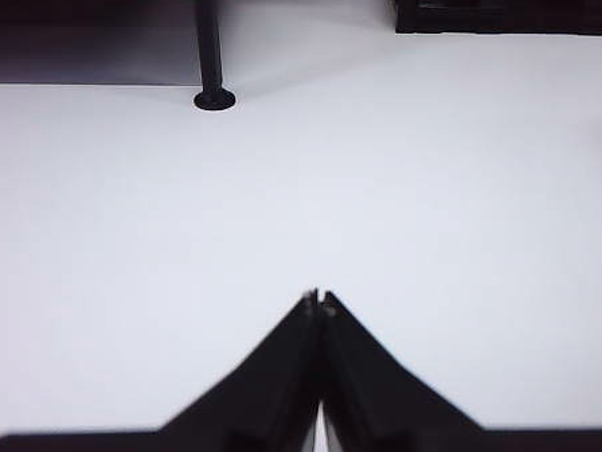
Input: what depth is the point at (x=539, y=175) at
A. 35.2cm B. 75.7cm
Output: A.
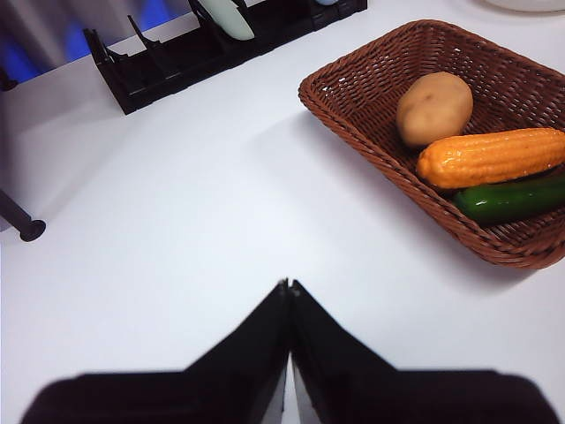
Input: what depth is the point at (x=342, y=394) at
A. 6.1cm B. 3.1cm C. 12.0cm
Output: A.
